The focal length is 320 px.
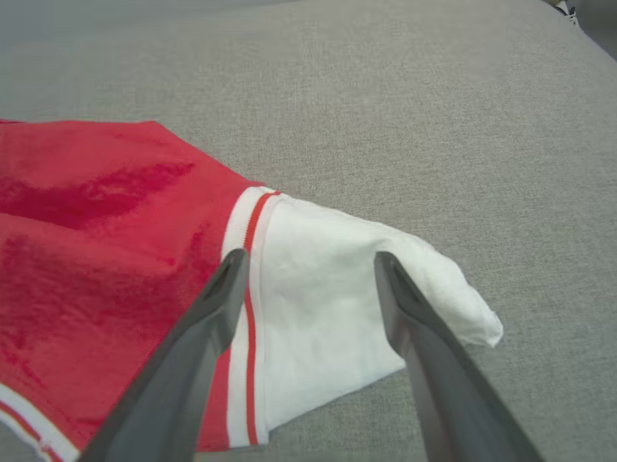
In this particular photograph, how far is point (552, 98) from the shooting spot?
23.1cm

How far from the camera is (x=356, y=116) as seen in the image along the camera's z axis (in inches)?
8.68

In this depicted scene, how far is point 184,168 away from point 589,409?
0.227 m

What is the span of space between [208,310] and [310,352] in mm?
73

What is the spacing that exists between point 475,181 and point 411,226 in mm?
53

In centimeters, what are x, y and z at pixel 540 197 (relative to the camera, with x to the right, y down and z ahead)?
(13.7, -2.0, 18.6)

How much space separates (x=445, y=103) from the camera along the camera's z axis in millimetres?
227

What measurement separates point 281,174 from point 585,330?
17.9 centimetres

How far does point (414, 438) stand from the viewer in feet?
0.445

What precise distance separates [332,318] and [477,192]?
12.0 cm

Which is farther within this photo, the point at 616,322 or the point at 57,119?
the point at 57,119

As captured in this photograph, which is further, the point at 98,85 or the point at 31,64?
the point at 31,64

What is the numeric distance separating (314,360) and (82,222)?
13.8cm

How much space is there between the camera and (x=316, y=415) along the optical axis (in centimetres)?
14.0

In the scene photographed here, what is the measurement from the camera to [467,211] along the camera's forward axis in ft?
0.598

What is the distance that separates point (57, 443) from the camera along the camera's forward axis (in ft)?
0.427

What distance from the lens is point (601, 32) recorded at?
1.028m

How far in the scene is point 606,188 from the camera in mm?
189

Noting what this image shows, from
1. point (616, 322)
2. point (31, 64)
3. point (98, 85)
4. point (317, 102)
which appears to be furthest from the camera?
point (31, 64)

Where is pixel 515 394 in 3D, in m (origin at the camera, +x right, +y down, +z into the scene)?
(0.093, 0.074, 0.141)

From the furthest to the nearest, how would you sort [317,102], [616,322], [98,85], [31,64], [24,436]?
[31,64], [98,85], [317,102], [616,322], [24,436]

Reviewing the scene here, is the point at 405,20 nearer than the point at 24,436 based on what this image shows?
No

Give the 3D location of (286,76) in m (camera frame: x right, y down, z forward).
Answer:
(-0.017, -0.124, 0.248)
